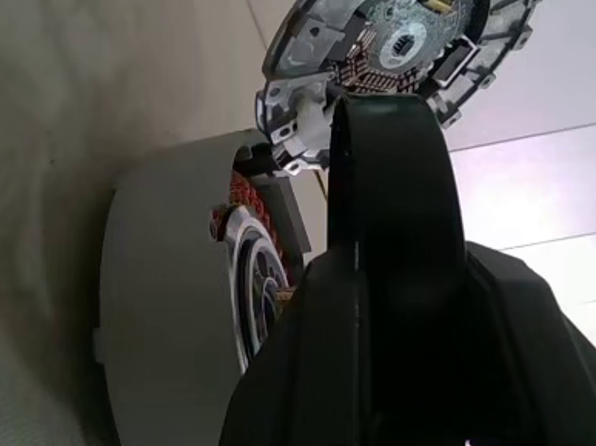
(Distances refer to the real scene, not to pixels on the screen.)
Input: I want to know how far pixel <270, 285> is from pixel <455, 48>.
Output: 9.0 centimeters
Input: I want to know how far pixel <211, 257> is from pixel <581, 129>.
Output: 87.6 centimeters
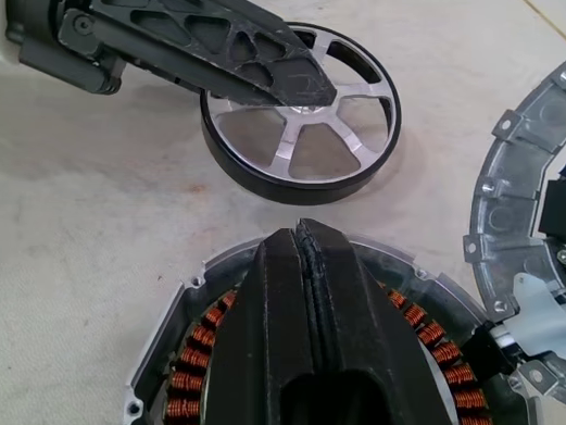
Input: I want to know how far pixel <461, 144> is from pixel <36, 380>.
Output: 19.9 centimeters
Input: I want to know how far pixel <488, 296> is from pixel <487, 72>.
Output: 18.9 centimeters
